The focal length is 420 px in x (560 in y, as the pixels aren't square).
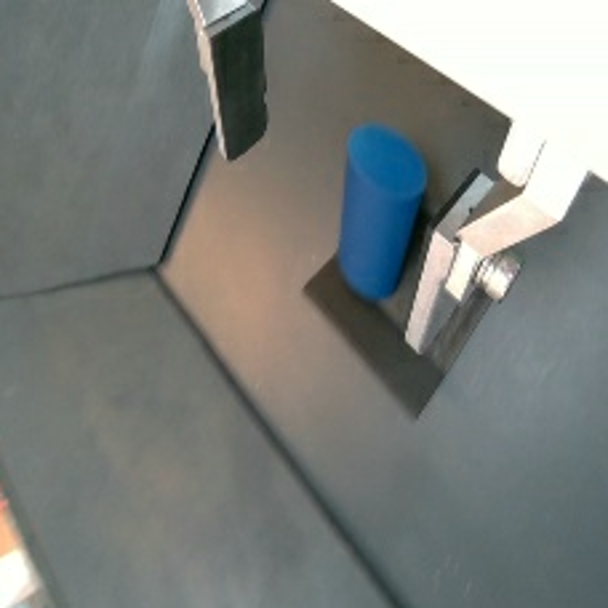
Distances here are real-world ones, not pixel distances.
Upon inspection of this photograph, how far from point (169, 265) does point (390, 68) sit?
0.282 metres

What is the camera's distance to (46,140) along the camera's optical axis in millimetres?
407

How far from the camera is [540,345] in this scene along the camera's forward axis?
0.300 m

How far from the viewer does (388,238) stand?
0.889ft

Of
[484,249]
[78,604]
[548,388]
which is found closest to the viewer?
[484,249]

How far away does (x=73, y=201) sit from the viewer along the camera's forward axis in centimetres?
43.2

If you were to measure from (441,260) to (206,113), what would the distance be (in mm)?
362

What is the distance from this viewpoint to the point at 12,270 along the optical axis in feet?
1.477

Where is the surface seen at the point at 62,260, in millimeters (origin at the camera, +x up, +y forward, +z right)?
(36, 453, -265)

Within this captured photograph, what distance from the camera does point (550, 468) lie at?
300mm

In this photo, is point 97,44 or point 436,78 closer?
point 436,78

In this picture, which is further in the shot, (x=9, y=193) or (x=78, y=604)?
(x=9, y=193)

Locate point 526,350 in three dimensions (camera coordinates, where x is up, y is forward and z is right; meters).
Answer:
(-0.026, 0.304, 0.164)

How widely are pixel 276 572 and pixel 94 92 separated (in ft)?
1.228

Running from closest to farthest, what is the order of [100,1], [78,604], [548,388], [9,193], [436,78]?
[548,388]
[436,78]
[78,604]
[100,1]
[9,193]

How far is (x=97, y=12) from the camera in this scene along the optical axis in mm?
372

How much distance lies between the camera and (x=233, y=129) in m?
0.158

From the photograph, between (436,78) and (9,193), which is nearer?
(436,78)

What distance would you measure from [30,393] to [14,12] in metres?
0.268

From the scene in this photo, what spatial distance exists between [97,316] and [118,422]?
3.95 inches

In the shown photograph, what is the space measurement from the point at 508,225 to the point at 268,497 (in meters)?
0.335

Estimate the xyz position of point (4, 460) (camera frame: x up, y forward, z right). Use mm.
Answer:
(-110, 389, -283)

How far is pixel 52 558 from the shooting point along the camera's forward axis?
359 millimetres
